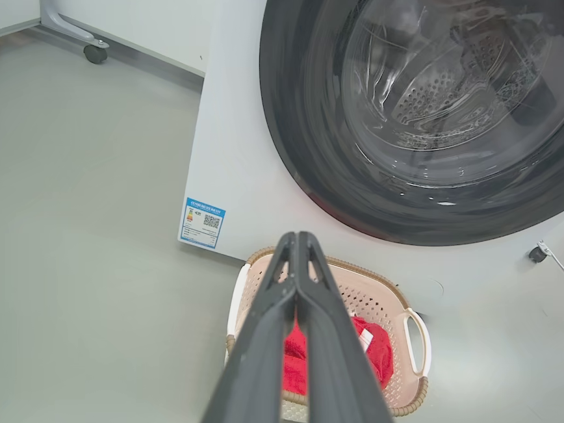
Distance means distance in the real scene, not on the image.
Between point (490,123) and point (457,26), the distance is 14.3 cm.
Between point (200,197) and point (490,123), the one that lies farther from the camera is point (200,197).
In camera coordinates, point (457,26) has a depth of 37.1 cm.
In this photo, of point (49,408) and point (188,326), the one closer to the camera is point (49,408).
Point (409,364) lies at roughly 45.0 cm from the camera.
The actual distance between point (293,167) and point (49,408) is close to 42.2 cm.
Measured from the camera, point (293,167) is 44.3 cm away.
